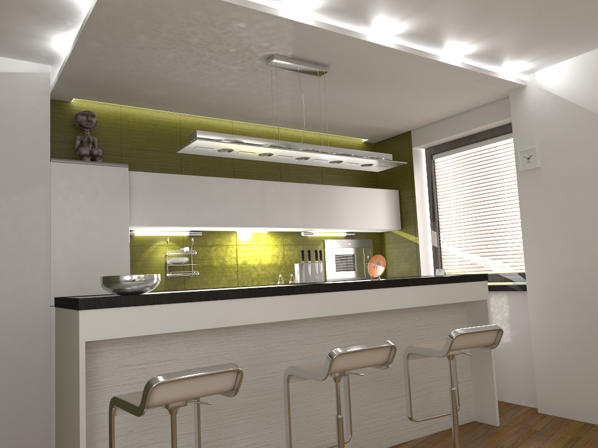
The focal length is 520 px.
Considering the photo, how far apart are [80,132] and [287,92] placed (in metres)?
1.70

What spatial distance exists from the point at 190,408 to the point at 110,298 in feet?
2.62

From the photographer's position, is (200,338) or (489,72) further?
(489,72)

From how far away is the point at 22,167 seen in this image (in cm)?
349

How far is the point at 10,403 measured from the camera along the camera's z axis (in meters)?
3.30

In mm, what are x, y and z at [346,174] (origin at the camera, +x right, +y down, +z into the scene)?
(523, -542, 5688)

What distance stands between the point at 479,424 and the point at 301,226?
2.22 m

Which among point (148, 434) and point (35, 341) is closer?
point (148, 434)

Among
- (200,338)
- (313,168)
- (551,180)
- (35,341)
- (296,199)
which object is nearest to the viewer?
(200,338)

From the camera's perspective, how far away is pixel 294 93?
4.22 metres

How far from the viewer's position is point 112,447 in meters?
2.10

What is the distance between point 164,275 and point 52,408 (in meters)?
1.36

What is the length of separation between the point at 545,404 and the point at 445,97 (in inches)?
104

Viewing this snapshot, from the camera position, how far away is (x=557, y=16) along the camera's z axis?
3.30 m

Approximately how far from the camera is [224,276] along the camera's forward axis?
187 inches

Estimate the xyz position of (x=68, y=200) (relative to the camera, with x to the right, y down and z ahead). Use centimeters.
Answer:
(-162, -17, 363)

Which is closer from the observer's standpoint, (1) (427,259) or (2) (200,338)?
(2) (200,338)

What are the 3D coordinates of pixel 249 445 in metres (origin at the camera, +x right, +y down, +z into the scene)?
(-0.28, 1.26, 2.95)

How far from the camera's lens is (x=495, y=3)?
10.2 feet

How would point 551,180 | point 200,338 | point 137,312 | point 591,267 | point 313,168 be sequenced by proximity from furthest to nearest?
point 313,168, point 551,180, point 591,267, point 200,338, point 137,312

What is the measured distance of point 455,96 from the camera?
14.7 feet

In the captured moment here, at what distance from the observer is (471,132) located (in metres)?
4.99

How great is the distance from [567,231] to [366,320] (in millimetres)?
1776
